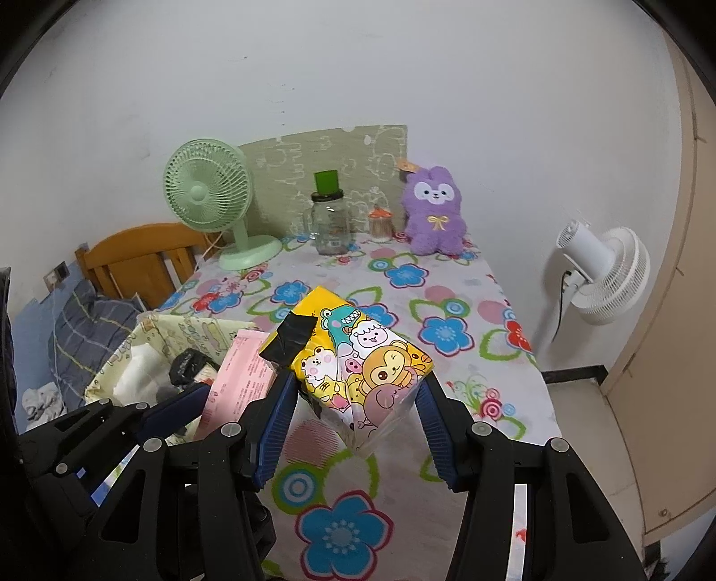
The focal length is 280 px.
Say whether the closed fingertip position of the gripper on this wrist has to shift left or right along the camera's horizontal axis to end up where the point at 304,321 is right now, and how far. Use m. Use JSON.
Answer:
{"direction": "left", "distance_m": 0.025}

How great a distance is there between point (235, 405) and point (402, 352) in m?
0.097

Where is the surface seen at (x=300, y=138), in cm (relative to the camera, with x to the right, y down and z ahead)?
(-14.0, -42.2, 59.1)

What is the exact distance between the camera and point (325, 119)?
1.826 ft

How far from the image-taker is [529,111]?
46.1 cm

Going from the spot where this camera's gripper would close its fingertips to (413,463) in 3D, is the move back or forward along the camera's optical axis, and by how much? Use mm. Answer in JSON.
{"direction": "forward", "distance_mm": 104}

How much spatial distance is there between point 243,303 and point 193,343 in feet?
0.620

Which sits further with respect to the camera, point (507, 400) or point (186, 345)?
point (186, 345)

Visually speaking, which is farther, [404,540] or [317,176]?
[317,176]

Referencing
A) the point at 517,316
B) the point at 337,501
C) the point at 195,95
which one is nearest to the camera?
the point at 337,501

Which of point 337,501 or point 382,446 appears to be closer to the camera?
point 337,501

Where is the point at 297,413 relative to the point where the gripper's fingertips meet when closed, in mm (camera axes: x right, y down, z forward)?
(-67, 86, 165)

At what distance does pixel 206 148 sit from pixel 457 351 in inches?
22.34

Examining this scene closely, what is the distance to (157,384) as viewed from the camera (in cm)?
28.1

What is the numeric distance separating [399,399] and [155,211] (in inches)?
39.58

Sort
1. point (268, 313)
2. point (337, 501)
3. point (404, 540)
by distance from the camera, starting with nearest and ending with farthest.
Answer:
1. point (404, 540)
2. point (337, 501)
3. point (268, 313)

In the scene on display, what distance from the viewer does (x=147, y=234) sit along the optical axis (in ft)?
2.429

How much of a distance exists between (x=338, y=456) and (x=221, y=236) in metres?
0.754

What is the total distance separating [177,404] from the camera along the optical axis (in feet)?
0.382

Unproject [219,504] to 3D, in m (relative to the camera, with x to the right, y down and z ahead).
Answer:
(-0.031, 0.046, 0.045)

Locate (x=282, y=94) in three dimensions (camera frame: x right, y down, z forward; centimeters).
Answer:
(-18.2, -52.5, 51.9)

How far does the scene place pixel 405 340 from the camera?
11.8cm

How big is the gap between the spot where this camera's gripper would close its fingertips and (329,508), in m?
0.167

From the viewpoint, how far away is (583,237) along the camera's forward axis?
1.558ft

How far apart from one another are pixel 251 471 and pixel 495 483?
0.065m

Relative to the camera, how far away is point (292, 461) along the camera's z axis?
0.801 feet

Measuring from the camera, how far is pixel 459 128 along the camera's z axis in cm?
53.1
